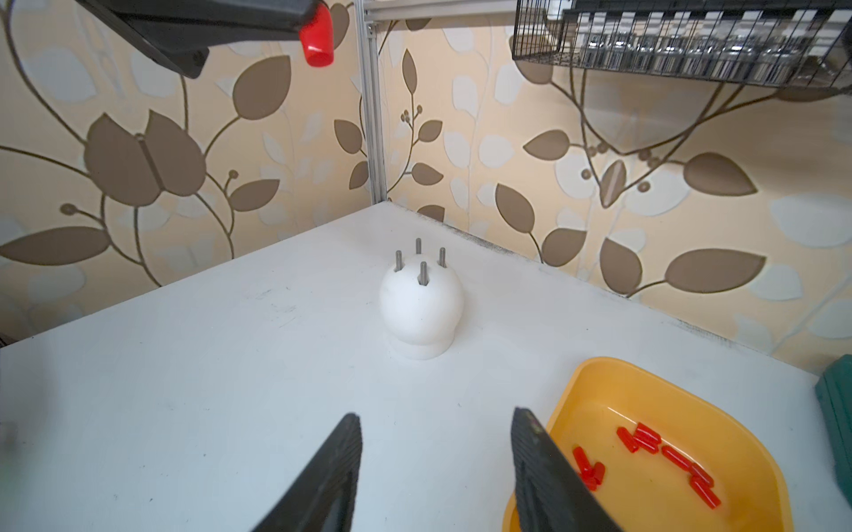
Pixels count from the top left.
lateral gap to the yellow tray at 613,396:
0.209 m to the right
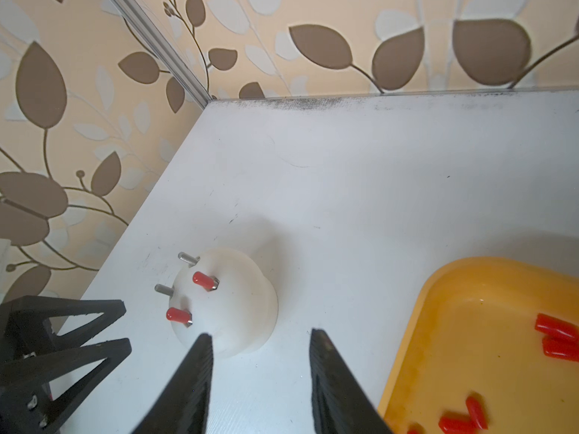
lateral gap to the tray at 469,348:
0.186 m to the right
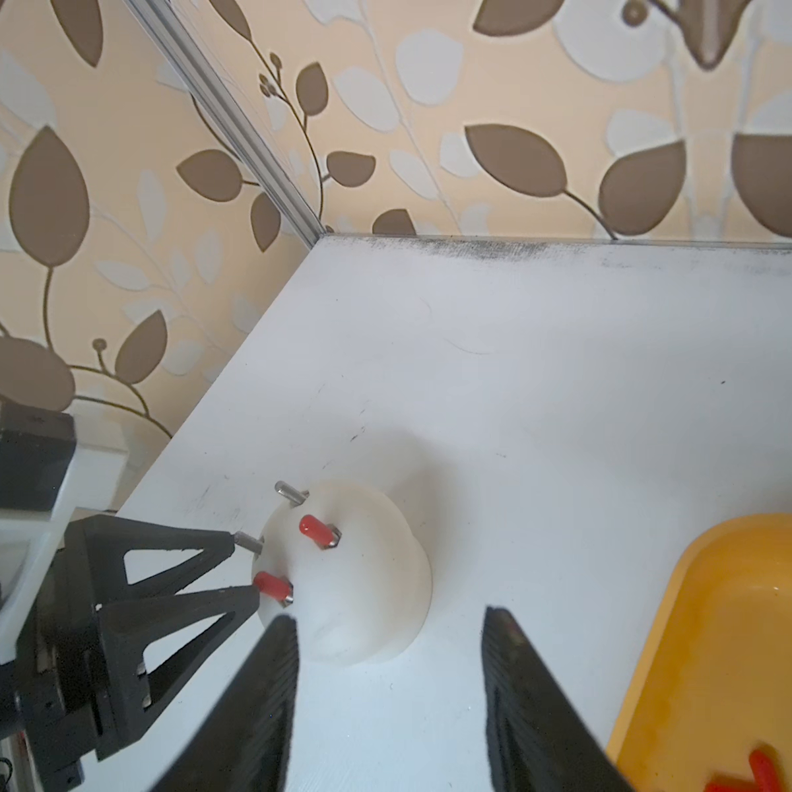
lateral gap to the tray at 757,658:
0.198 m to the right
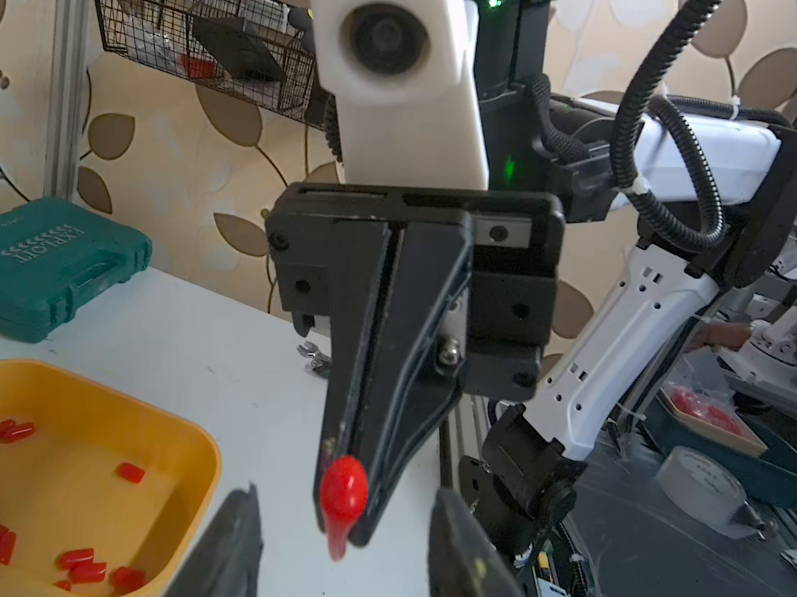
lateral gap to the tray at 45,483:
0.262 m to the left
